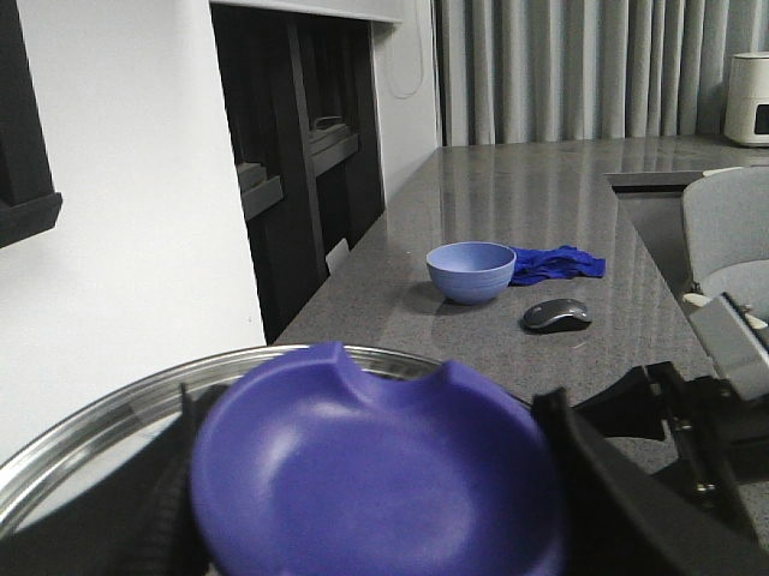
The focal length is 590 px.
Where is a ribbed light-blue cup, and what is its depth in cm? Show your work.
Location: (471, 273)
Edge pixels: (429, 273), (512, 273)
Apparent size = 512 - 429 = 83 px
True size ≈ 12.9 cm
Depth = focal length * true size / apparent size = 590 * 12.9 / 83 = 91.7 cm
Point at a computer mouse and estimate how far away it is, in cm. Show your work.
Location: (561, 315)
Edge pixels: (522, 318), (588, 312)
Apparent size = sqrt((588 - 522)^2 + (318 - 312)^2) = 66 px
True size ≈ 9.1 cm
Depth = focal length * true size / apparent size = 590 * 9.1 / 66 = 81.3 cm
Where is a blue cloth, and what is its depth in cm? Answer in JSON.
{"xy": [561, 263], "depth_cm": 103.0}
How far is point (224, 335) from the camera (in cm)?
73.4
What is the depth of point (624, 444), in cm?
60.7
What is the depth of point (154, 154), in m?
0.60
